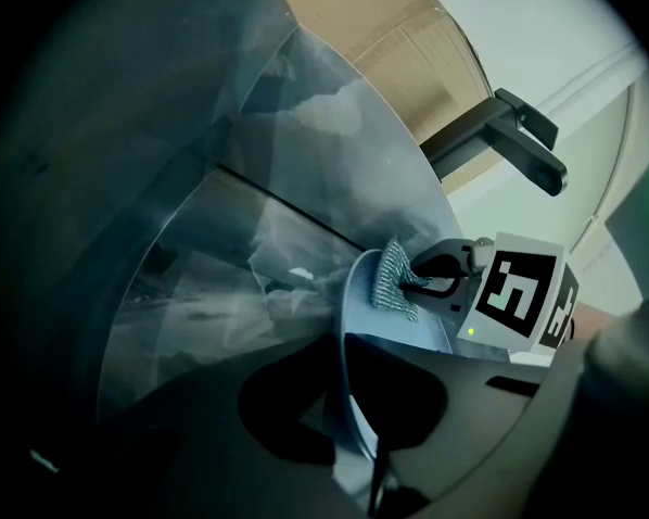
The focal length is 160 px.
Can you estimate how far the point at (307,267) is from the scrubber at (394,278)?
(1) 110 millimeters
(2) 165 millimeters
(1) 110 millimeters
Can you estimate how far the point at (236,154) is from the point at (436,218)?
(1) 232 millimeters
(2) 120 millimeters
(1) 232 millimeters
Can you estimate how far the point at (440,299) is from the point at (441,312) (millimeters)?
15 millimeters.
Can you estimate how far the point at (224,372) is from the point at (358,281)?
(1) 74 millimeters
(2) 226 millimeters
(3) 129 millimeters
(3) 129 millimeters
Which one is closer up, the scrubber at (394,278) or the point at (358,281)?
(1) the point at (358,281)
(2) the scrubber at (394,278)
(1) the point at (358,281)
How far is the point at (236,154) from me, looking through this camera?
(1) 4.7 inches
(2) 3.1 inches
(1) 4.7 inches
